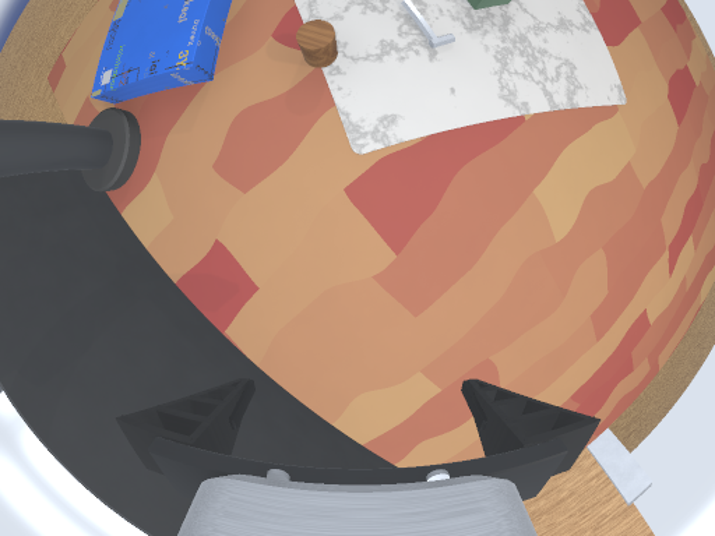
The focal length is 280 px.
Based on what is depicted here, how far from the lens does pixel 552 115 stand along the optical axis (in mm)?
201

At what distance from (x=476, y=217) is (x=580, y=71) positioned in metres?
0.220

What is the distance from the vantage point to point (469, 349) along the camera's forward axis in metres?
0.263

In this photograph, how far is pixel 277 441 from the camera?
1.286ft

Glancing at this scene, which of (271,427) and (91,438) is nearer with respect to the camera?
(91,438)

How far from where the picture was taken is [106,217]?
1.244ft

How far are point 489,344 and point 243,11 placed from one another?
414 millimetres

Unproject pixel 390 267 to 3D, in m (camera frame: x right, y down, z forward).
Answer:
(0.028, -0.001, 0.241)

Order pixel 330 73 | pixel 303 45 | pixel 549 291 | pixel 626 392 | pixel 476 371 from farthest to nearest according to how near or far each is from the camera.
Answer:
pixel 626 392 > pixel 476 371 > pixel 549 291 > pixel 330 73 > pixel 303 45

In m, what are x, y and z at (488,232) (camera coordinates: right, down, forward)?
(0.116, -0.032, 0.233)

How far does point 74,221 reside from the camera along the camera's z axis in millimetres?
300

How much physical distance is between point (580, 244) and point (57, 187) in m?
0.785

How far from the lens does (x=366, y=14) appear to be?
18.0 cm

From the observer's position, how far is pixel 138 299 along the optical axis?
0.356m

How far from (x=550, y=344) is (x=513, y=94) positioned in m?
0.268

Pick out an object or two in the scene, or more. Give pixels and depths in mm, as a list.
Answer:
- hex key [426, 27]: 176 mm
- cylinder [317, 43]: 160 mm
- box [159, 46]: 148 mm

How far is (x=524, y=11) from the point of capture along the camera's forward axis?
0.555 ft

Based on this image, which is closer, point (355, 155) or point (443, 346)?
point (355, 155)
